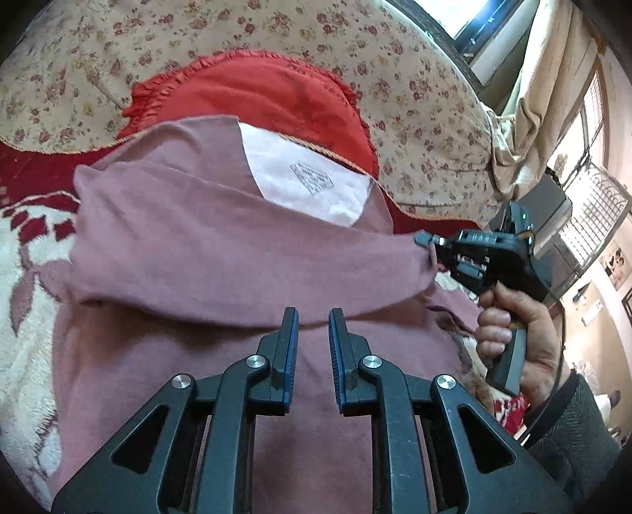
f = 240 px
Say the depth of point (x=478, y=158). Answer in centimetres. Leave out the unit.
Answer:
60.2
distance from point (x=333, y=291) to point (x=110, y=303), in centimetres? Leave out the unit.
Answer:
17.1
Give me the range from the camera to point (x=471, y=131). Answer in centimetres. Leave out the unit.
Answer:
53.2
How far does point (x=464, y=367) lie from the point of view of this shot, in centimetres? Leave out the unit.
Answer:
25.4
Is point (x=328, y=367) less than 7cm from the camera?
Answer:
No
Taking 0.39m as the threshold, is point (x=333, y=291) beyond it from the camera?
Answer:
No
